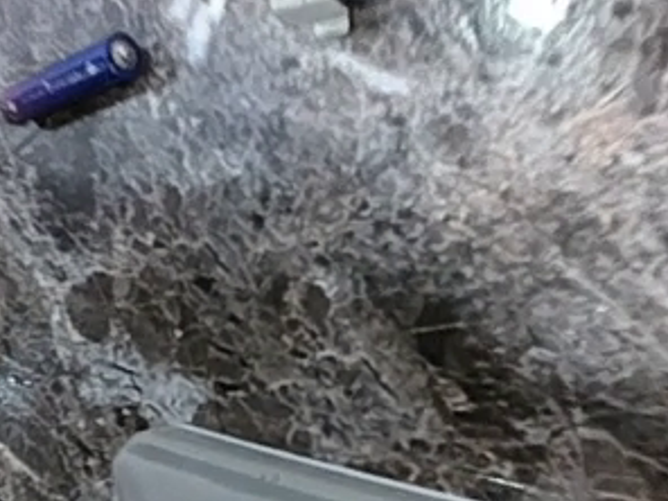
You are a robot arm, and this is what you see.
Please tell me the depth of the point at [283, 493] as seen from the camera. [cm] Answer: 11.4 cm
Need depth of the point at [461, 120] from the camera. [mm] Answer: 118 mm
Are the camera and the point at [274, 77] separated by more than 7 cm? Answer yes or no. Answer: Yes
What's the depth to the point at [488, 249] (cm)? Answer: 11.5 cm
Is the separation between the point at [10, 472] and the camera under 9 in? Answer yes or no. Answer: Yes
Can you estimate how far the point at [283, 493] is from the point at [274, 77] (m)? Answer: 0.073 m
